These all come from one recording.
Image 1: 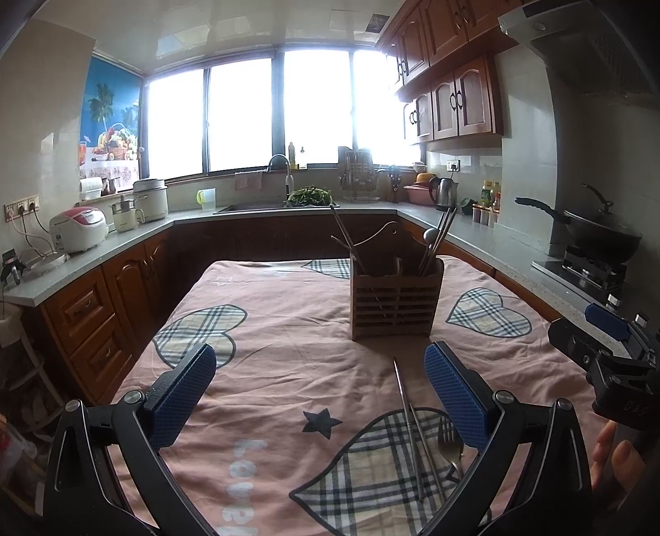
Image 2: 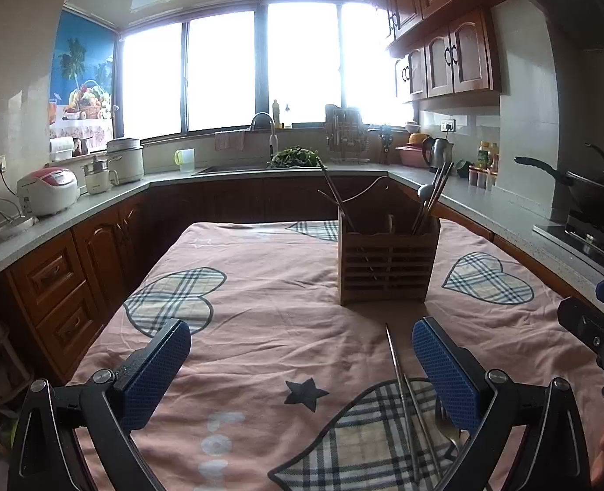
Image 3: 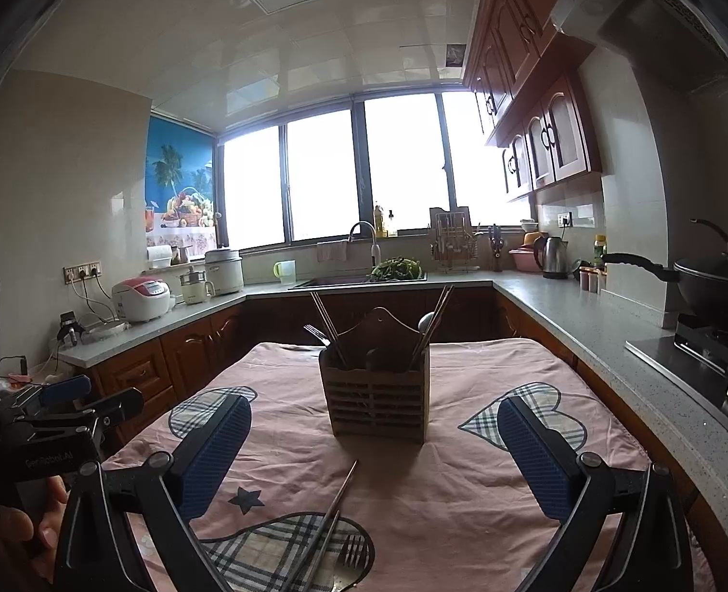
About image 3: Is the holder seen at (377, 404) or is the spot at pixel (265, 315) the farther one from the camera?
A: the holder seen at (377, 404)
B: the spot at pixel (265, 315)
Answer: B
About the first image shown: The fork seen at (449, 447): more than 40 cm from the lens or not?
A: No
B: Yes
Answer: A
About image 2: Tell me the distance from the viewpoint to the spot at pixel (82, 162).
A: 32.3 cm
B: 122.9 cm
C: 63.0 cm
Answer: B
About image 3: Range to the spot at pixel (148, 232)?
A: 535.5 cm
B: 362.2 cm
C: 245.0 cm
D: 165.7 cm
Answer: D
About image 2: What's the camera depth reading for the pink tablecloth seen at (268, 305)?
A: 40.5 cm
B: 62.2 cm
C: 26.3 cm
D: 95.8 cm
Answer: A
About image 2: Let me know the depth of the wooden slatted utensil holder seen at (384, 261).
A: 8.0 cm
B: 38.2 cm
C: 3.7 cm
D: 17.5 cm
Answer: B
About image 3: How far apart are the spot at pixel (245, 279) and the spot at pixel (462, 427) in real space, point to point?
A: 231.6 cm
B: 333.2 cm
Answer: A
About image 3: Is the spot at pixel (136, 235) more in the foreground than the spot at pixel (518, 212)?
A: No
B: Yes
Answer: B
